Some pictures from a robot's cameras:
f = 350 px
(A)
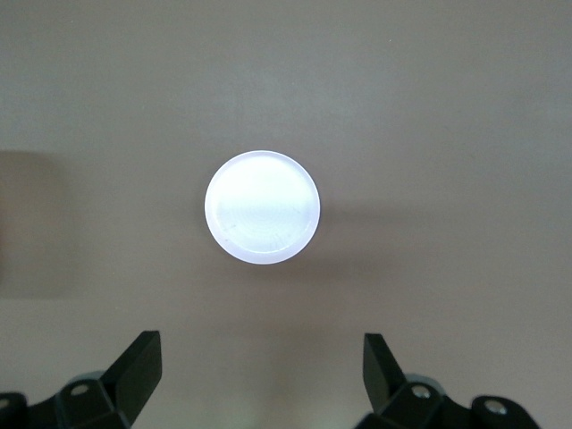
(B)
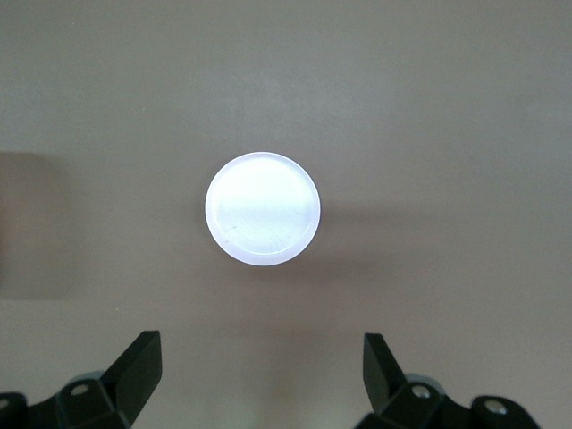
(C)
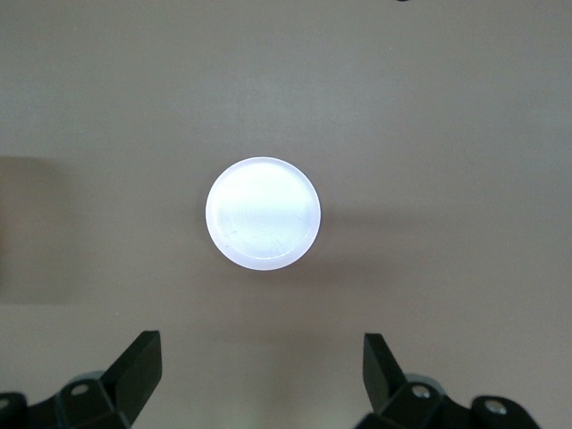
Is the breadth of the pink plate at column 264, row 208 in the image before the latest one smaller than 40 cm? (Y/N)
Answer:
Y.
